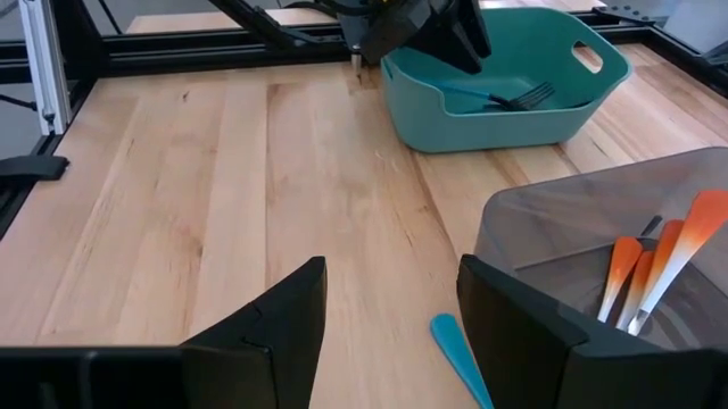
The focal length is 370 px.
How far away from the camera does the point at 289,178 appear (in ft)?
1.073

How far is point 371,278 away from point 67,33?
0.416 m

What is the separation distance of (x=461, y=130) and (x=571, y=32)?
0.569 ft

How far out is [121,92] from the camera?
1.356ft

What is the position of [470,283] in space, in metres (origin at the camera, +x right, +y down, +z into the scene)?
(0.028, 0.020, 0.095)

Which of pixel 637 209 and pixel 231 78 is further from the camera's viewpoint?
pixel 231 78

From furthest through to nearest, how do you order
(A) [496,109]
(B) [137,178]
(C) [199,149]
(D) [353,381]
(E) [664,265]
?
(A) [496,109] > (C) [199,149] > (B) [137,178] > (E) [664,265] > (D) [353,381]

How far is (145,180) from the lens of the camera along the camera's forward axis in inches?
12.68

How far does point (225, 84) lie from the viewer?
0.429 metres

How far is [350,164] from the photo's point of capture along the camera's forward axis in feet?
1.120

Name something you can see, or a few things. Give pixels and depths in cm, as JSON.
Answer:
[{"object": "desk", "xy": [228, 170], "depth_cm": 33.2}, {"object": "grey tray", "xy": [615, 227], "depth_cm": 27.8}, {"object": "thin teal handle", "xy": [462, 358], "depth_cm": 22.3}]

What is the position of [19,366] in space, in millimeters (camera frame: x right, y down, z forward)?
(-32, 15, 35)

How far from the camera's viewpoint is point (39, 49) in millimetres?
354

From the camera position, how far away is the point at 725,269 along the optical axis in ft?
0.886

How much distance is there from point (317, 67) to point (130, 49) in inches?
8.99

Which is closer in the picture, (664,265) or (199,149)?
(664,265)

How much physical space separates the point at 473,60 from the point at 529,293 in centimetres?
29.4

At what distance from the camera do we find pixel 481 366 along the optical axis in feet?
0.295
